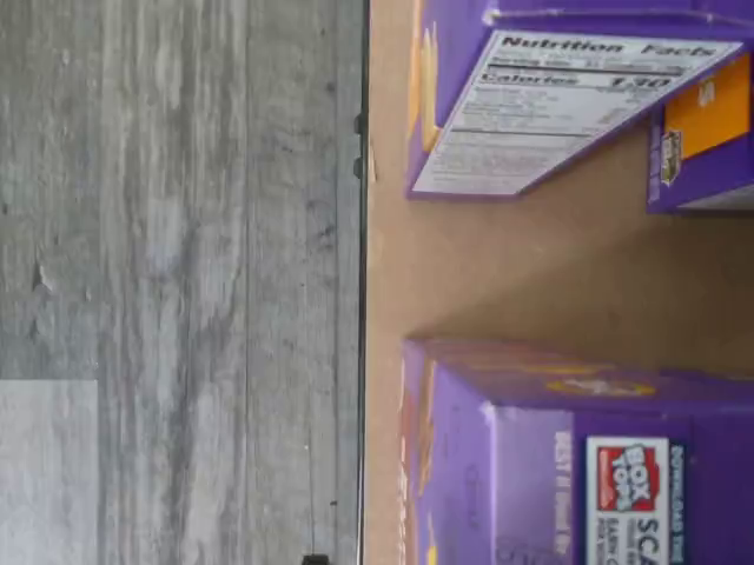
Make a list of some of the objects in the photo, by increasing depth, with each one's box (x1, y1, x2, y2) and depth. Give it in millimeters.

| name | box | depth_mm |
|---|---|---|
| purple cardboard box | [399, 340, 754, 565] | 109 |
| purple cardboard box | [406, 0, 754, 198] | 149 |
| purple cardboard box | [647, 55, 754, 213] | 261 |

